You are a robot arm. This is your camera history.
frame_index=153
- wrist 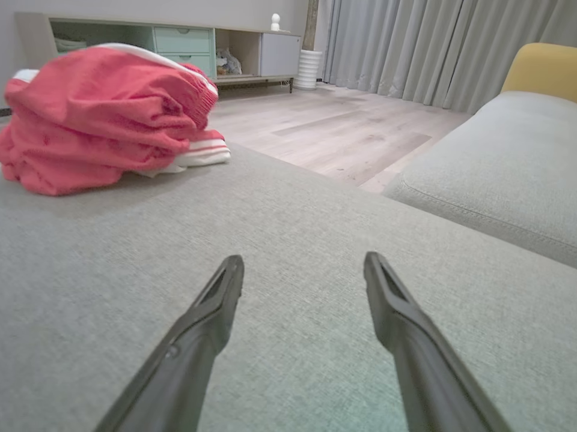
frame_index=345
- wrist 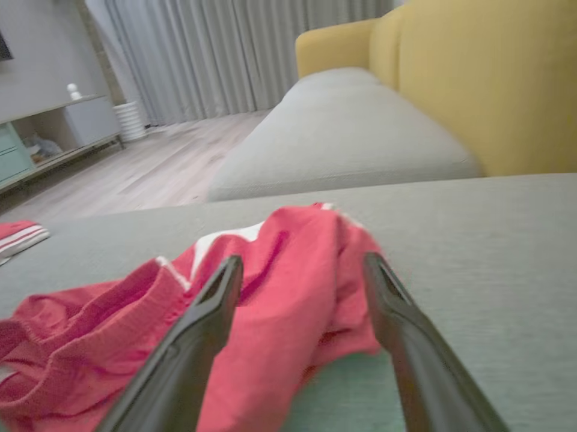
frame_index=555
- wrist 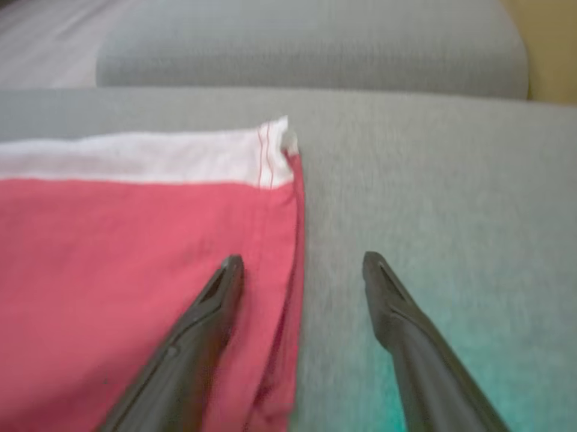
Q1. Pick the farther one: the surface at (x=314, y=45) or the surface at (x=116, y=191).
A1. the surface at (x=314, y=45)

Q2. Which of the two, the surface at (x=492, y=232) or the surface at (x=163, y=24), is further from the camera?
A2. the surface at (x=163, y=24)

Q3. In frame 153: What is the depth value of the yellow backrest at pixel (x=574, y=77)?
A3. 1.89 m

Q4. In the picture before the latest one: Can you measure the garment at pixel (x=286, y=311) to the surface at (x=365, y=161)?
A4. 0.49 m

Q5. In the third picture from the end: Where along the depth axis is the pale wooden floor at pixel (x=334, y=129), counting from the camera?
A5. 2.04 m

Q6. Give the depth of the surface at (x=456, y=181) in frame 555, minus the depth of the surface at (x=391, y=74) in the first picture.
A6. -3.27 m

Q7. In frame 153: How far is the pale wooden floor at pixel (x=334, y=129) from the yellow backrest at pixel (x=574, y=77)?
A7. 1.62 m

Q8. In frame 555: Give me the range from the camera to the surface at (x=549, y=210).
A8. 0.13 m

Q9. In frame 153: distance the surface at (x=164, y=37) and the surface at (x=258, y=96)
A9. 0.97 m

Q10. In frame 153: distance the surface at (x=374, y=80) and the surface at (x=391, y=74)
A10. 0.20 m

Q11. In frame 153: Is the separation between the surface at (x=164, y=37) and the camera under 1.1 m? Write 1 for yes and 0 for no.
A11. 0

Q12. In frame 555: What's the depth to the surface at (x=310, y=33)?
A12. 0.36 m

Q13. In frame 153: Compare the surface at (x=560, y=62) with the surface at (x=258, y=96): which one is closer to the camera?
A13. the surface at (x=560, y=62)

